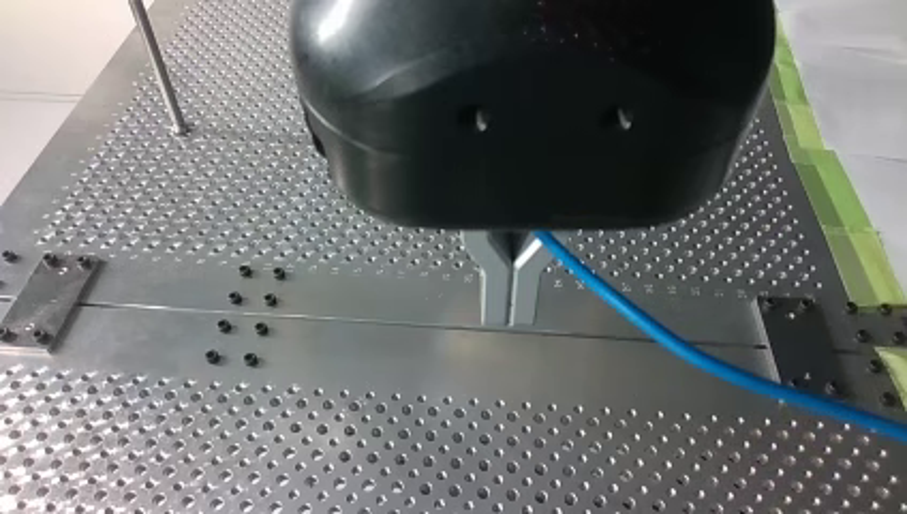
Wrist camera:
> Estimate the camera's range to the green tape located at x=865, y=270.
591 millimeters
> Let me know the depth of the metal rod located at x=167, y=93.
667 millimeters
